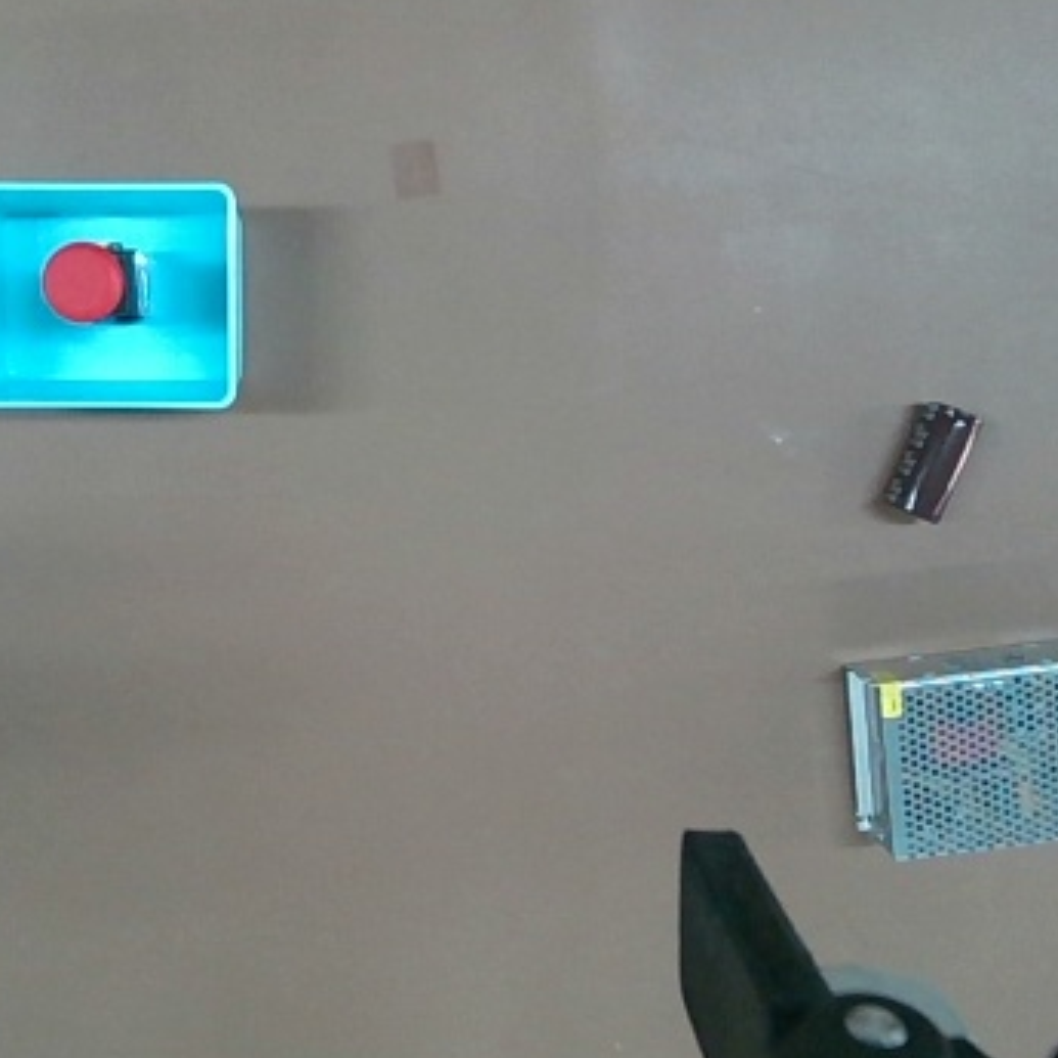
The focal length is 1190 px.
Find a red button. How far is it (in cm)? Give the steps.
Pixel: (84, 280)
Endpoints: (44, 282), (124, 282)
Size in the image = 124 - 44 = 80 px
Physical size ≈ 3.7 cm
Depth = focal length * physical size / size in the image = 1190 * 3.7 / 80 = 55.0 cm
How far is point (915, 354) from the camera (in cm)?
64.7
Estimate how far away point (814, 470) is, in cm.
65.2
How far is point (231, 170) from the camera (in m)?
0.640
